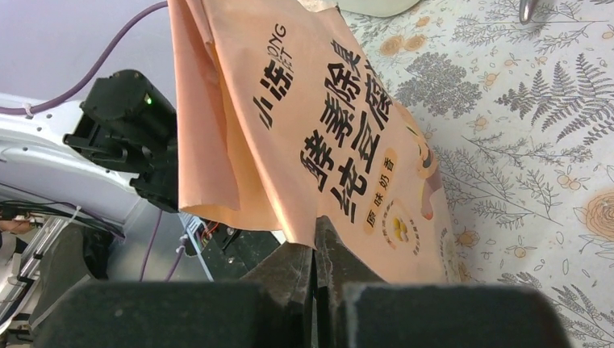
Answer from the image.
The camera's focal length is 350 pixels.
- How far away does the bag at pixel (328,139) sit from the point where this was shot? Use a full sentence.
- The bag at pixel (328,139) appears at a camera distance of 160 mm.
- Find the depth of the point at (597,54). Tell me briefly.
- The depth of the point at (597,54) is 333 mm.
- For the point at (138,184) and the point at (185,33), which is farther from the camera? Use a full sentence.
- When the point at (138,184) and the point at (185,33) are compared by camera distance, the farther is the point at (138,184).
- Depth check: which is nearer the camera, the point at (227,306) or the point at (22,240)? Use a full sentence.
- Of the point at (227,306) and the point at (22,240), the one in front from the camera's view is the point at (227,306).
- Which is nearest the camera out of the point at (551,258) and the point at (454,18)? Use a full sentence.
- Of the two, the point at (551,258) and the point at (454,18), the one nearest the camera is the point at (551,258).
